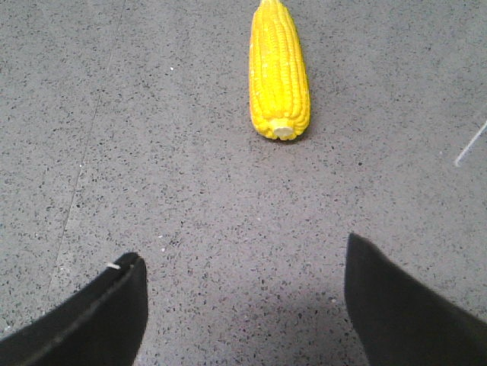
the corn seen at (278, 79) distance from viewpoint: 12.3 inches.
gripper line to the corn seen at (278, 79), vertical (wrist cam): Up by 1.4 inches.
the corn seen at (278, 79) left/right of gripper: Right.
